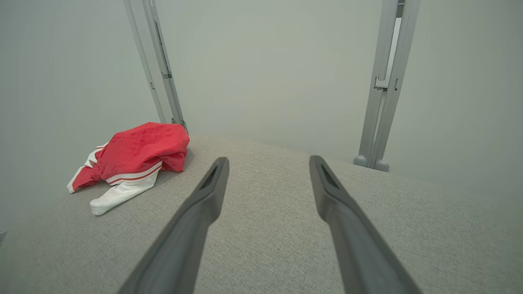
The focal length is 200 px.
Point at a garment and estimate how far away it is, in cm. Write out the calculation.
Pixel: (146, 150)
Edges: (85, 187), (186, 132)
Apparent span = sqrt((186 - 85)^2 + (187 - 132)^2) = 115 px
Actual span: about 24.0 cm
Depth = focal length * actual span / apparent span = 200 * 24.0 / 115 = 41.7 cm
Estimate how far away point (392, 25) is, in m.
0.505
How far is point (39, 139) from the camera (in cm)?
72.2
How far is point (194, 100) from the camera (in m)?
1.065
